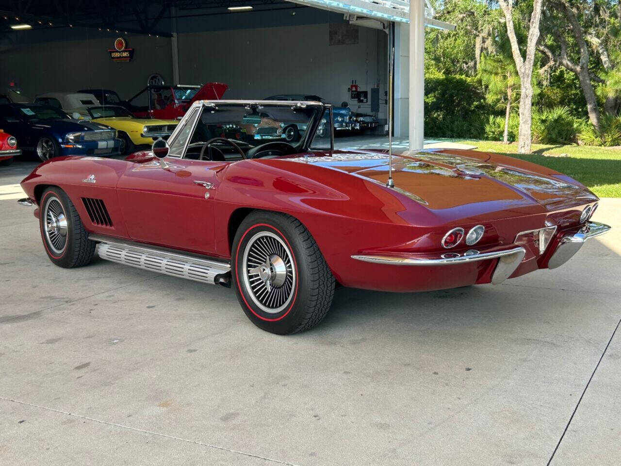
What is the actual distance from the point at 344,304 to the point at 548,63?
23.3 m

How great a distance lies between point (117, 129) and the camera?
16219 mm

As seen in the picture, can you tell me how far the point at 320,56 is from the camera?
29.4m

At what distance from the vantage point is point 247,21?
31.0 meters

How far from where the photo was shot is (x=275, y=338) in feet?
12.6

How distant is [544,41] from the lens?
1017 inches

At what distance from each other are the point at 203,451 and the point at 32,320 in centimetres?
207

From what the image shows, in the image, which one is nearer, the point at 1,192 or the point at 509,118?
the point at 1,192

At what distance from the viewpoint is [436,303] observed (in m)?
4.43

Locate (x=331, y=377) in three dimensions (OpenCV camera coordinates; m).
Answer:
(0.10, 0.69, 3.29)

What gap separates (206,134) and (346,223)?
5.28 feet

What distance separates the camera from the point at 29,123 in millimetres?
15266

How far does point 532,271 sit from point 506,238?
1.48ft

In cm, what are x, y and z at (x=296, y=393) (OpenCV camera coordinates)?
(-6, 72, 310)

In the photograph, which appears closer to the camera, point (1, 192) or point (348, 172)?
point (348, 172)

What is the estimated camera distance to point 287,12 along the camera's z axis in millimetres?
29734

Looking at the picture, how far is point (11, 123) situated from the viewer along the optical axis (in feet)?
50.7

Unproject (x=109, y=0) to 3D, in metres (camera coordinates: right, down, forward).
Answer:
(-8.63, -9.99, 29.62)

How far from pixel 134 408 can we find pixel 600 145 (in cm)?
2230

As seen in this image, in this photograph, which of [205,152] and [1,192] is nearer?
[205,152]

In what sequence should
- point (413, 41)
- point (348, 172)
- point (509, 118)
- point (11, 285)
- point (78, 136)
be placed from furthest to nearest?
point (509, 118), point (78, 136), point (413, 41), point (11, 285), point (348, 172)

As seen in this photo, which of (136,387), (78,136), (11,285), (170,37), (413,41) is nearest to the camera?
(136,387)

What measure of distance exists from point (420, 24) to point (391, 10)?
11.2 metres
